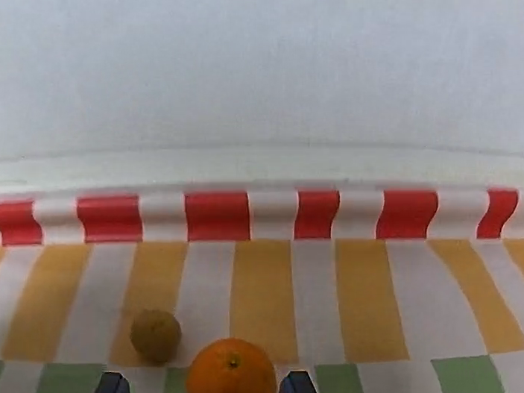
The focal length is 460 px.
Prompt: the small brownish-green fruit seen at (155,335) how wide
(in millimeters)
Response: 28 mm

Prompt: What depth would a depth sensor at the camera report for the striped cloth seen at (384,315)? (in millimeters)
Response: 260 mm

